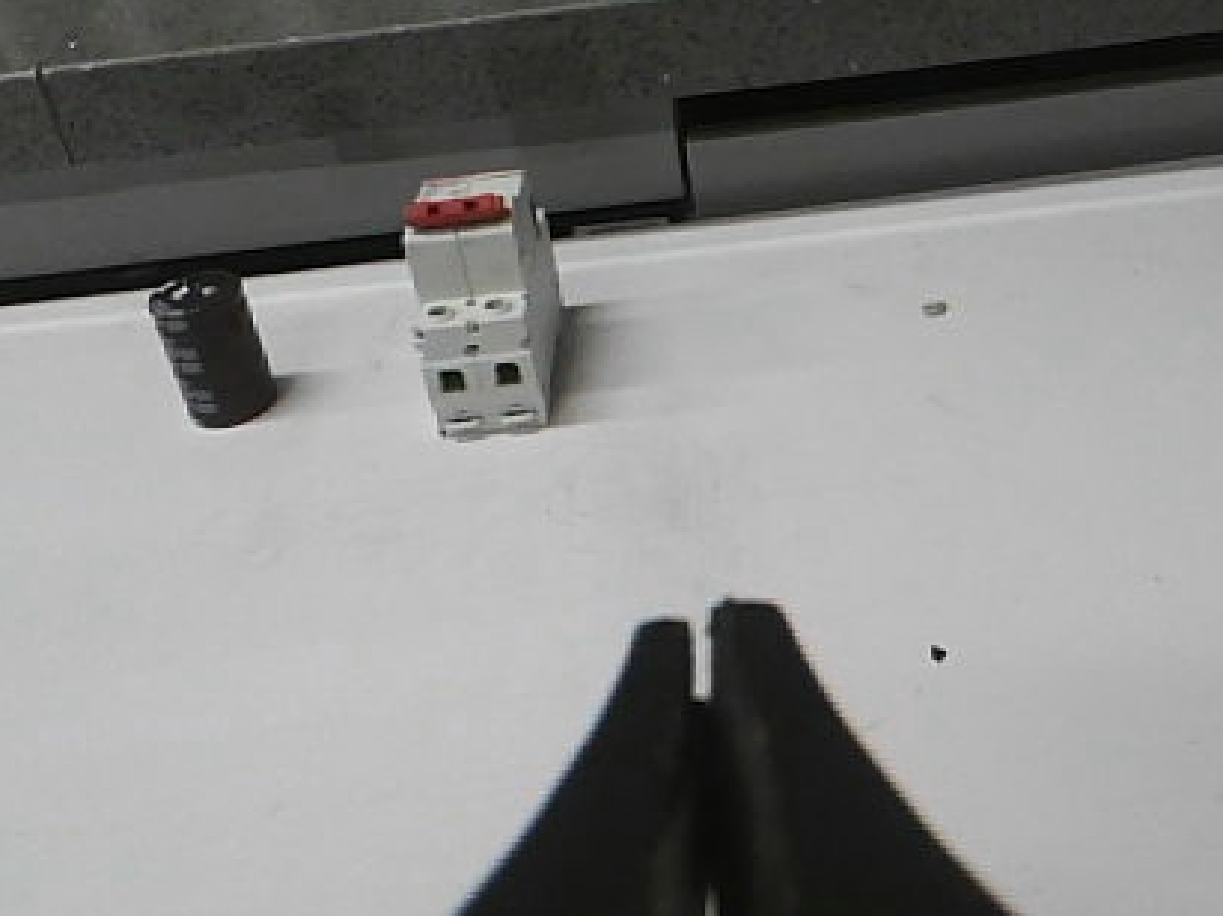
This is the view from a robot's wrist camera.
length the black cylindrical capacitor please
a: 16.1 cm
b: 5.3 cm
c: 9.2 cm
b: 5.3 cm
